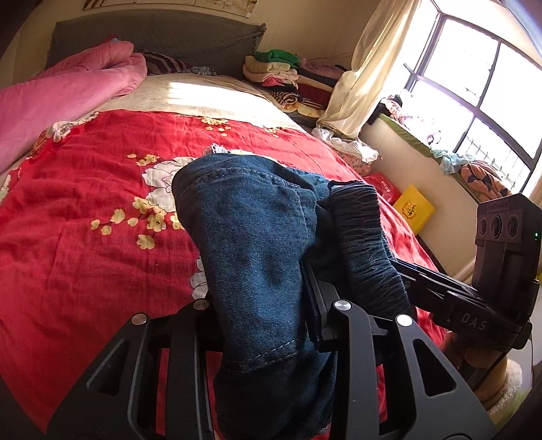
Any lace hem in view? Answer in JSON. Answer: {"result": false}
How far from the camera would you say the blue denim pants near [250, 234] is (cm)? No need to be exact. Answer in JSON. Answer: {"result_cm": 9}
